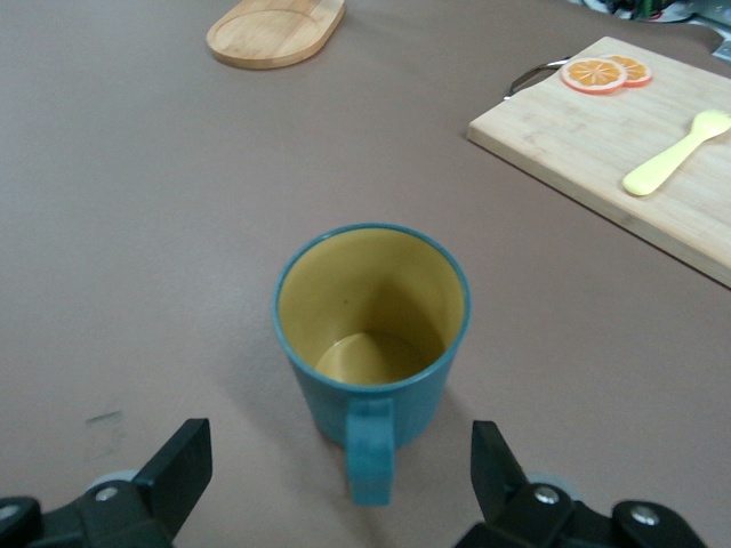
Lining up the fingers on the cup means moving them 1.2 cm right and 3.7 cm up.
